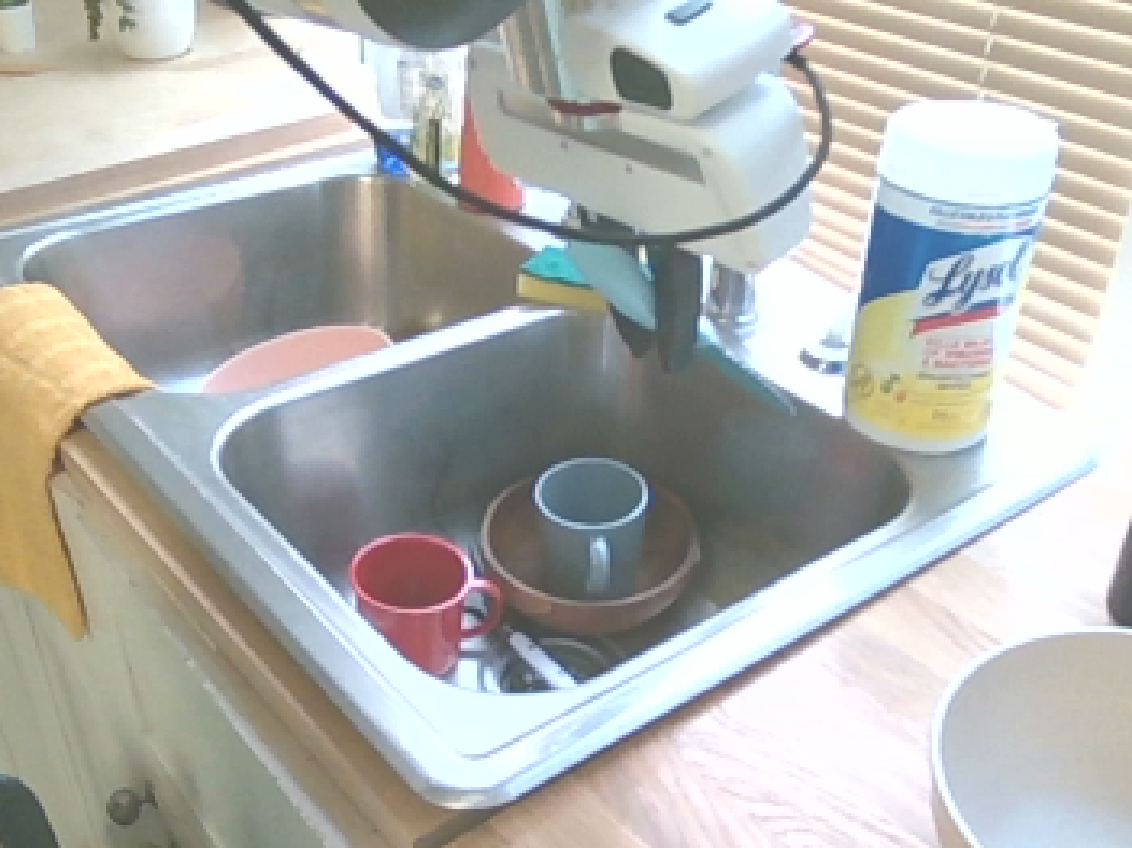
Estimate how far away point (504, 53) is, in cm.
60.1
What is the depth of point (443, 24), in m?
0.445
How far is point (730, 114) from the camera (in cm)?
51.2
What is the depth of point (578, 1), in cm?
51.0
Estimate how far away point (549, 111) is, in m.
0.605
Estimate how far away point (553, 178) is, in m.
0.634
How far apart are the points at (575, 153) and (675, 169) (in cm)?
7.0
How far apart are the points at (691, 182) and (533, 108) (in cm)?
10.9
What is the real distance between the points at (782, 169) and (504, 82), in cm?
16.5
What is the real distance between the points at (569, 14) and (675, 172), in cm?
8.1
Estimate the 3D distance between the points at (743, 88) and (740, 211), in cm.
4.8
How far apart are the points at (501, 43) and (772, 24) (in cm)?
14.8
